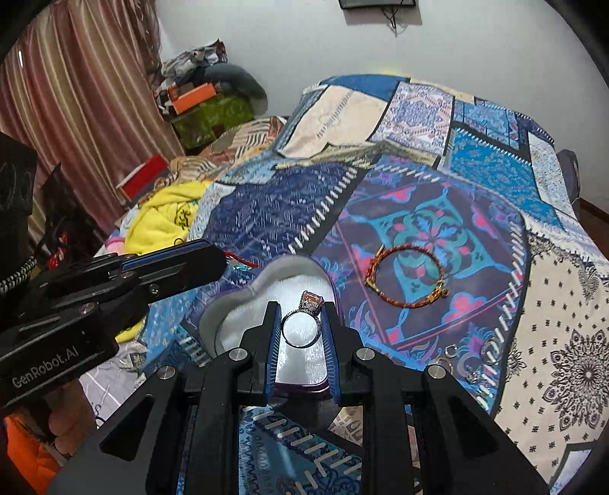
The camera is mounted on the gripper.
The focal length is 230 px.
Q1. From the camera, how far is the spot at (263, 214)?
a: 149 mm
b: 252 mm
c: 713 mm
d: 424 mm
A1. b: 252 mm

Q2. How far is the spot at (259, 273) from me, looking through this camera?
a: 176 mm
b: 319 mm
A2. a: 176 mm

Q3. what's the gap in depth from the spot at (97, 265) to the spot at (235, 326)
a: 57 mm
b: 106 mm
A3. a: 57 mm

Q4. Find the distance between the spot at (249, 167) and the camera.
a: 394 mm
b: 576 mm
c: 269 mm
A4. a: 394 mm

